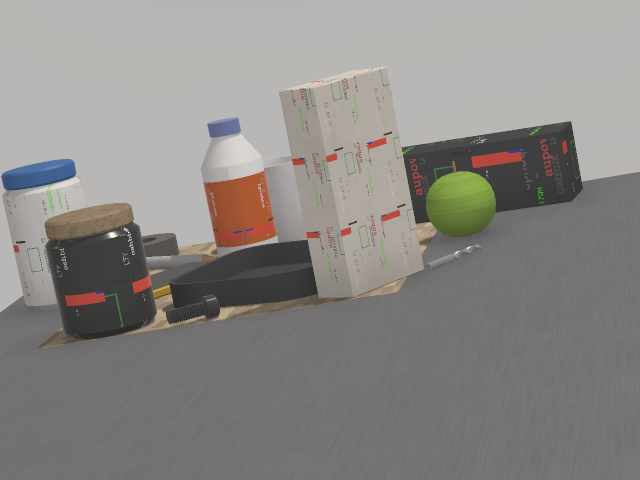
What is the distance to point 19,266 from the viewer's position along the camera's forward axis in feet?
6.482

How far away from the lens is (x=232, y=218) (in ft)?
6.653

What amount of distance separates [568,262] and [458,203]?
206mm

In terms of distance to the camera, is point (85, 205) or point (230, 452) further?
point (85, 205)

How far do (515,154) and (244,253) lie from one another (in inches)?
10.71

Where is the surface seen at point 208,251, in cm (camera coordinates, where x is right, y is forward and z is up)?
(-10.9, 213.8, -1.1)

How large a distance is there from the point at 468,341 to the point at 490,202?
43.1 centimetres

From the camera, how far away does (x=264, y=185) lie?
2.041 meters

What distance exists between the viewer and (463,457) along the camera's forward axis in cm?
120.8

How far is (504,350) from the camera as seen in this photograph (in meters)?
1.454

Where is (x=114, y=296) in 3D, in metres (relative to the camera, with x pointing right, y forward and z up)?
(-0.167, 1.773, -0.046)

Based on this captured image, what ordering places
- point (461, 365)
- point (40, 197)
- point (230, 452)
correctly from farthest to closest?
point (40, 197)
point (461, 365)
point (230, 452)

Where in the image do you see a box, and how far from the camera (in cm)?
(352, 182), 174.7 cm

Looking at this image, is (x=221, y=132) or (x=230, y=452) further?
(x=221, y=132)

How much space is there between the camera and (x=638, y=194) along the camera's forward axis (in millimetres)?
1985

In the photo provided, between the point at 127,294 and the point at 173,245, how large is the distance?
1.214 ft

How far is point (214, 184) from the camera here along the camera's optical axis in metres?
2.028

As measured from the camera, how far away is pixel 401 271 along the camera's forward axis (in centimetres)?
178.6
